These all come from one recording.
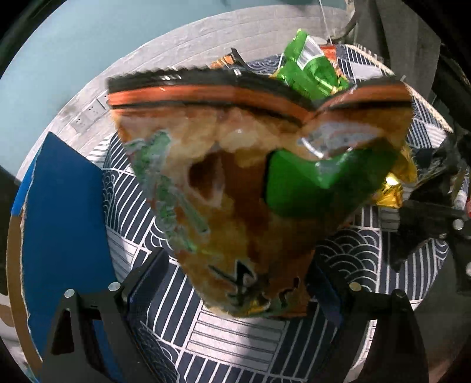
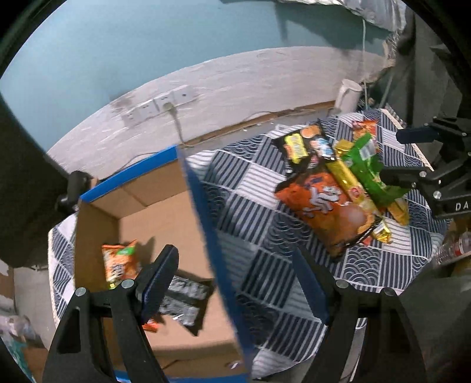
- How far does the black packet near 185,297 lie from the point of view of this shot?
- 22.1 centimetres
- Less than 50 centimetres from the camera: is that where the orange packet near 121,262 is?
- yes
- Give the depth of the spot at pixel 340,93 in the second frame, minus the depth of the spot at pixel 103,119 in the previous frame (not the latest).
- 11.0 centimetres
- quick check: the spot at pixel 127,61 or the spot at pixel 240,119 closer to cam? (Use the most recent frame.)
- the spot at pixel 127,61
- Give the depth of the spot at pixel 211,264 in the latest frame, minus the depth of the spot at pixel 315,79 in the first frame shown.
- 4.2 centimetres
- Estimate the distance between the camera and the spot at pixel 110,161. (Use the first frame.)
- 21.0 centimetres
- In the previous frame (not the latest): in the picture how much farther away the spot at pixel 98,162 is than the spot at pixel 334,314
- 17.2 centimetres
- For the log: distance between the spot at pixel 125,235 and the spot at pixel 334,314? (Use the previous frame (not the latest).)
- 18.9 centimetres
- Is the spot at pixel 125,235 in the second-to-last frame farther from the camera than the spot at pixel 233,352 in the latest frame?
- no
